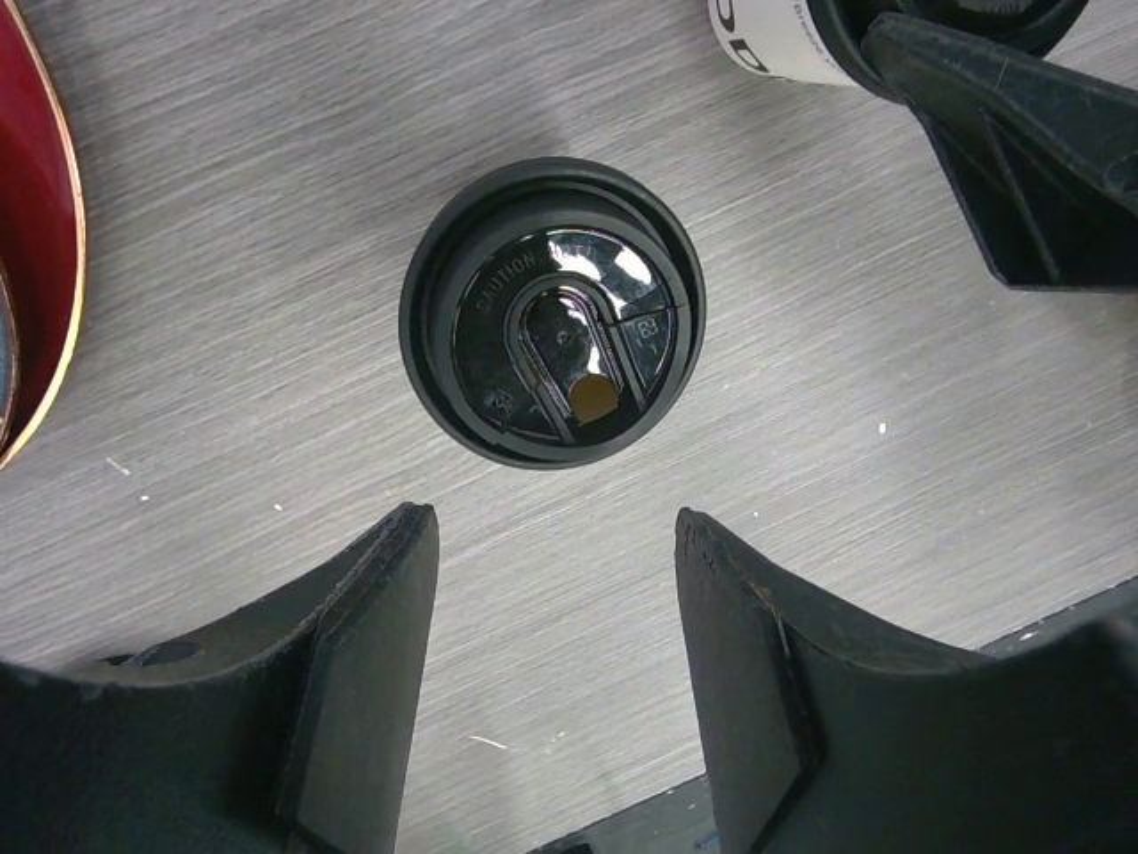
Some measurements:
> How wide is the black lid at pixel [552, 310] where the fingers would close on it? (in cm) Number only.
8.6
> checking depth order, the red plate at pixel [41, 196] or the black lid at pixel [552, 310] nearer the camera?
black lid
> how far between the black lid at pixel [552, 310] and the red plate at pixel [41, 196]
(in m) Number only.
0.198
